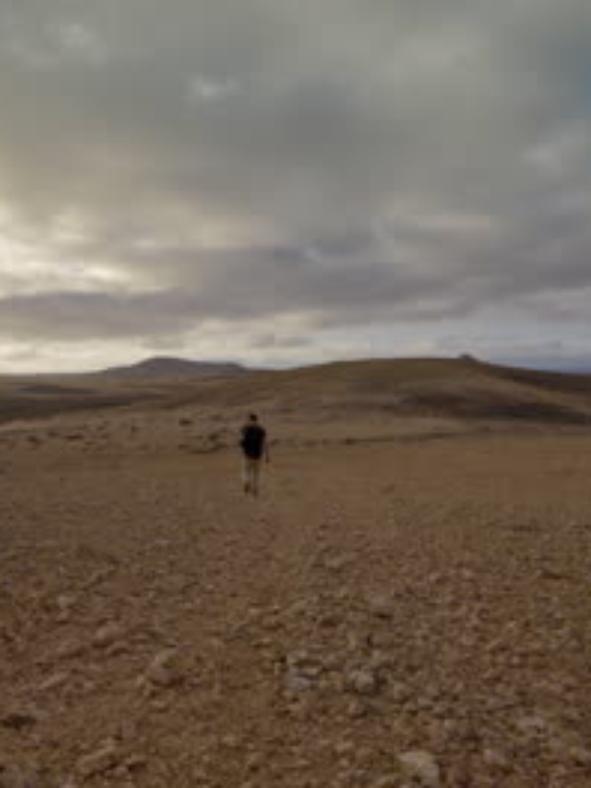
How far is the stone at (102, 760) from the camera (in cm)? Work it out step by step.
Edges: (79, 773), (120, 747)
True span ≈ 29.6 cm
Span in pixels = √((120 − 79)² + (773 − 747)²) = 49 px
Focal length ≈ 610 px
Depth = focal length × true span / span in pixels = 610 × 29.6 / 49 = 368.5 cm
